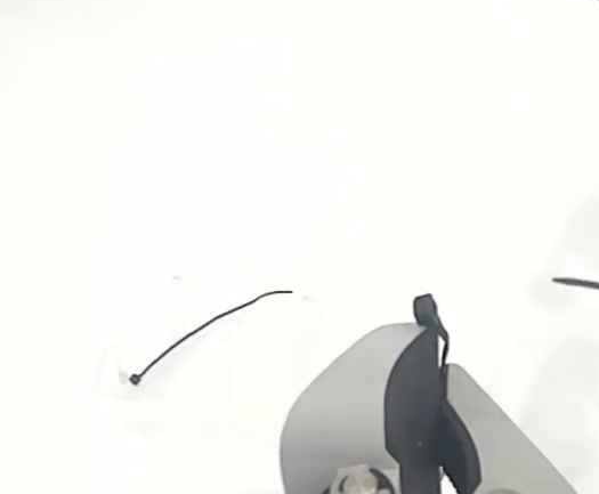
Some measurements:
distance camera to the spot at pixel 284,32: 46 centimetres
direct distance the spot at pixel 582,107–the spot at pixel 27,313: 43 centimetres
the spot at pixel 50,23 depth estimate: 43 centimetres
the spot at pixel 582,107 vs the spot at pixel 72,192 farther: the spot at pixel 582,107
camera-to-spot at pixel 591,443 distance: 29 centimetres
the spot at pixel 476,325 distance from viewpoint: 33 centimetres
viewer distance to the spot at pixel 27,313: 31 centimetres
